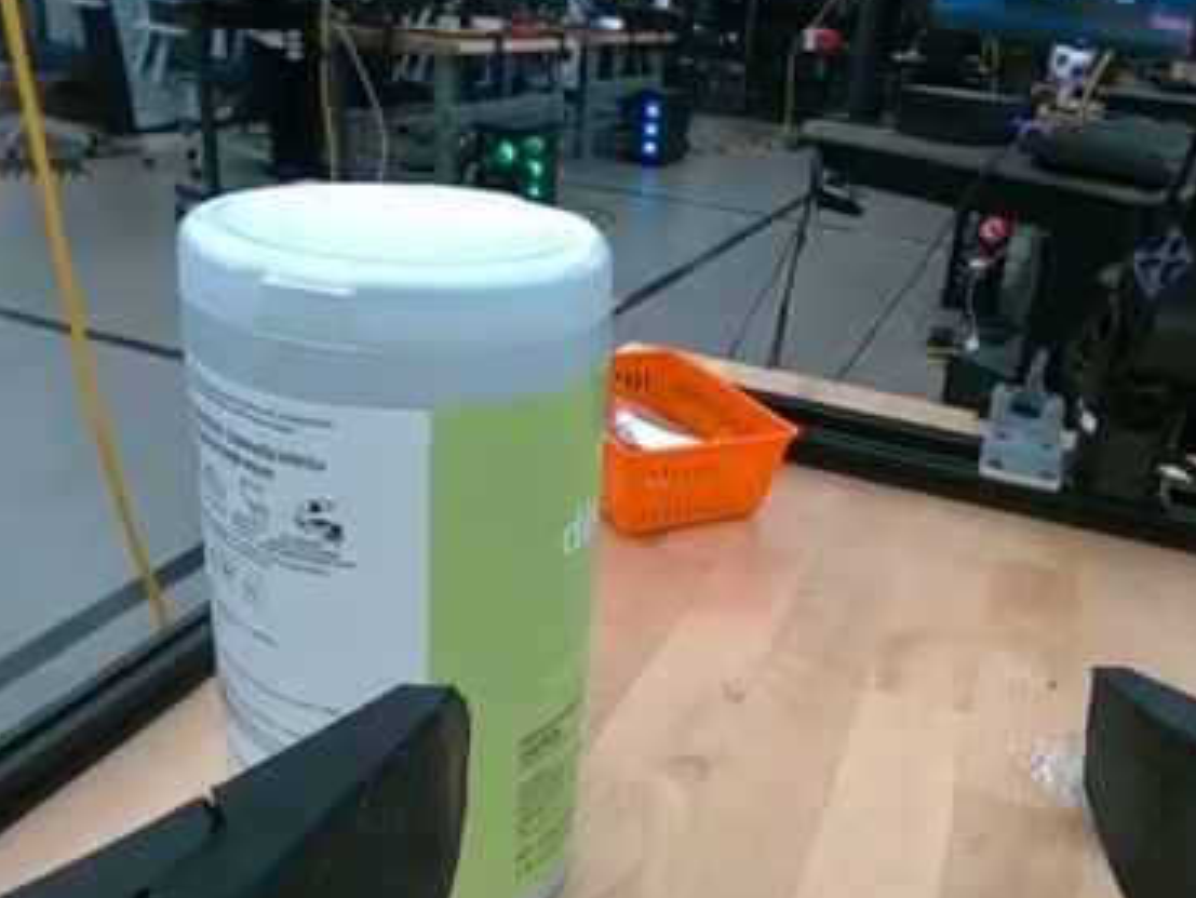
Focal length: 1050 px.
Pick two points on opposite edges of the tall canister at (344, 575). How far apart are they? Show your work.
True span ≈ 9.8 cm
Edge pixels: (212, 575), (591, 575)
Apparent span = 591 - 212 = 379 px
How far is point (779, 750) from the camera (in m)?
0.429
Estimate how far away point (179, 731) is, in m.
0.401
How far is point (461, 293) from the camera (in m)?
0.229
